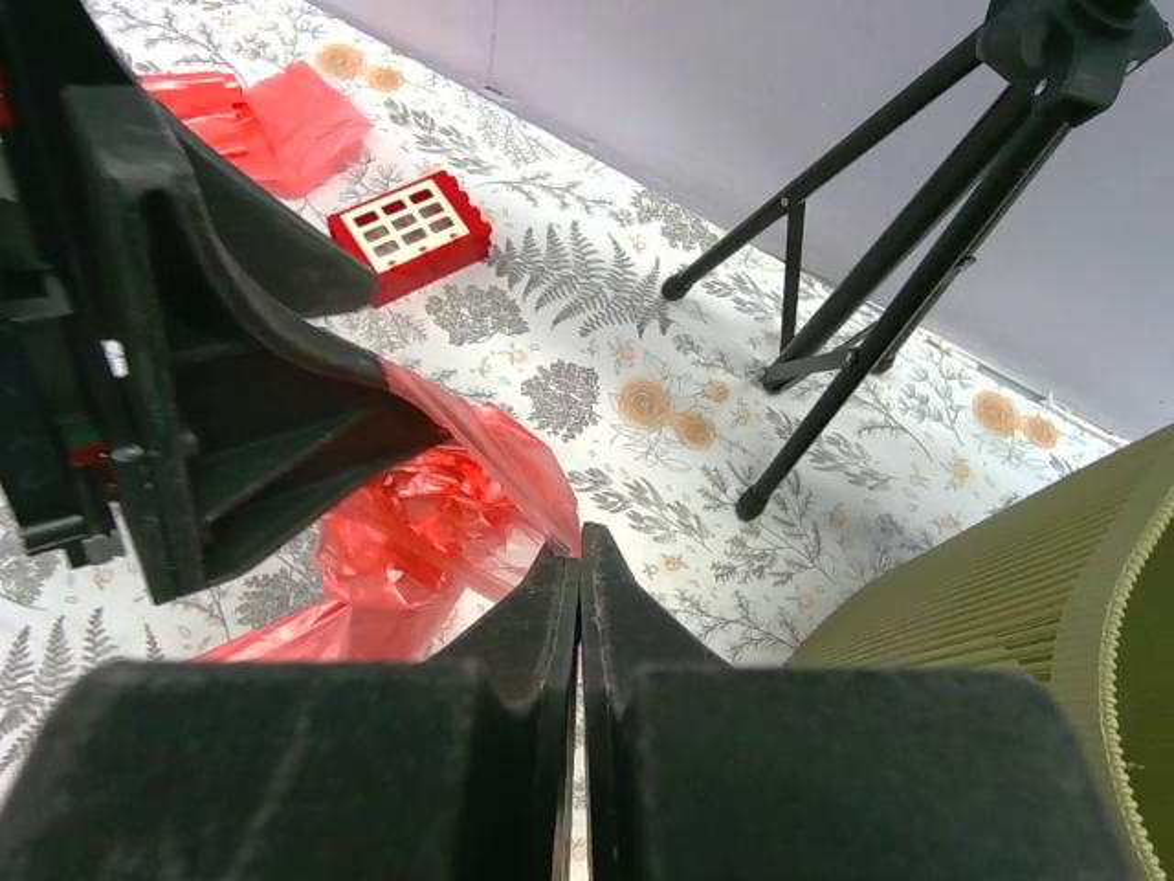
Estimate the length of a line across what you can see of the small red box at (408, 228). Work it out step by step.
Actual span ~ 7.0 cm
Edges: (392, 191), (433, 281)
Span in the image = sqrt((433 - 392)**2 + (281 - 191)**2) = 99 px
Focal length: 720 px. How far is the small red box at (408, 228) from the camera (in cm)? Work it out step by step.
Distance = focal length * actual span / span in the image = 720 * 7.0 / 99 = 50.9 cm
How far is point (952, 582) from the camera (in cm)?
33.1
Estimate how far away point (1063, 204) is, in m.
0.48
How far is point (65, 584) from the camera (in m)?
0.42
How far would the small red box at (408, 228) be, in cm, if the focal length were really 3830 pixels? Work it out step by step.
Distance = focal length * actual span / span in the image = 3830 * 7.0 / 99 = 270.8 cm
